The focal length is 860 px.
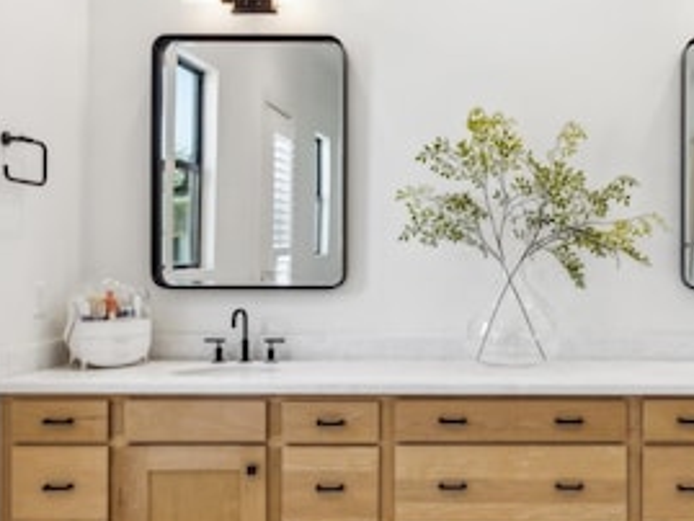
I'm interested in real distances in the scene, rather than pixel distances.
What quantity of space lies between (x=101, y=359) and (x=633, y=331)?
6.58ft

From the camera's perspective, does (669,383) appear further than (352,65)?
No

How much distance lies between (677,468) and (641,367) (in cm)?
47

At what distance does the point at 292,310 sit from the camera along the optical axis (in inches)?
141

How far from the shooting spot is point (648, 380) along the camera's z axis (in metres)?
2.79

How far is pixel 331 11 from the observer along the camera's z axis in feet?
11.7

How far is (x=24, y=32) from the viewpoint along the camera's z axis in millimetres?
3282

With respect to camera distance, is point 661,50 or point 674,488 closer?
point 674,488

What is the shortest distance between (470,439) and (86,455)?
127 centimetres

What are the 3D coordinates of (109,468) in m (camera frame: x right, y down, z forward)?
(-0.76, 0.69, 3.06)

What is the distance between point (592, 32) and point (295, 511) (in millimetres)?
2137

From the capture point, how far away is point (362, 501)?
9.56 feet

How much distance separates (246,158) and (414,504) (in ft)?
5.04

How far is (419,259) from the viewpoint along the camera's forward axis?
348 cm

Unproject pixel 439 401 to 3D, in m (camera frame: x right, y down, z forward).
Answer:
(0.32, 0.47, 2.88)

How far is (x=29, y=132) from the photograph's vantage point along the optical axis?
10.9ft

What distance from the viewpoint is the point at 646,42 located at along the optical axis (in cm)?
332

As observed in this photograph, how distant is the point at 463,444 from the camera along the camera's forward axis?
9.40ft

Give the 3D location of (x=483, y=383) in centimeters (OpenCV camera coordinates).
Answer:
(46, 41, 286)

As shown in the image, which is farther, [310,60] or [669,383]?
[310,60]

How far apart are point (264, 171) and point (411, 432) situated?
126 centimetres
